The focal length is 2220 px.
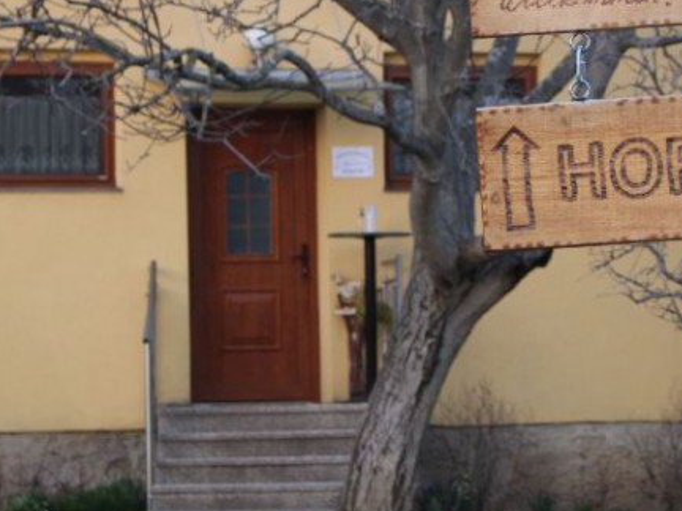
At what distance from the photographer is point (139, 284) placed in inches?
726

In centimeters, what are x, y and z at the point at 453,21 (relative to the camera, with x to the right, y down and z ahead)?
(80, -166, 1568)

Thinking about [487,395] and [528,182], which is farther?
[487,395]

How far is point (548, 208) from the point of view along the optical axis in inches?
230

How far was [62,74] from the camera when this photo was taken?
57.9 ft

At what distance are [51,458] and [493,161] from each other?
42.3 ft

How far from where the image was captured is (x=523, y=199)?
19.2 ft

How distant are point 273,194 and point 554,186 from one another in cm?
1343

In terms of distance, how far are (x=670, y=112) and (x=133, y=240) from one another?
12899 mm

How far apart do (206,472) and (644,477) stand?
3765 millimetres

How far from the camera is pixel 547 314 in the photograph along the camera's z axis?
18.9 metres

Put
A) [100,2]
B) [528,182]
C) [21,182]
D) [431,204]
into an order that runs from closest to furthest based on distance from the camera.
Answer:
[528,182] → [100,2] → [431,204] → [21,182]

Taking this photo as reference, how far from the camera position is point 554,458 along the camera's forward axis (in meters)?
18.8

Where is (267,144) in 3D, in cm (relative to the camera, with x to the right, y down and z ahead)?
(-63, -96, 1921)

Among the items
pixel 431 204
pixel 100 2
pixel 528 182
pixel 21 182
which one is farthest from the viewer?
pixel 21 182

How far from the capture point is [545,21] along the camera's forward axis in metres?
5.88

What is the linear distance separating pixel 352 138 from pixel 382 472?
349 centimetres

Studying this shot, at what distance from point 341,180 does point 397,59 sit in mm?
1146

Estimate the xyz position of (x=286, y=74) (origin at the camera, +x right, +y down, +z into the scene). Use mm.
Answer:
(-420, -1405, 17334)

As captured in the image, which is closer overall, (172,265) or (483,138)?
(483,138)

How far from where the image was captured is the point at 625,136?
230 inches

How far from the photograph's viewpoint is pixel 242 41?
18418 millimetres
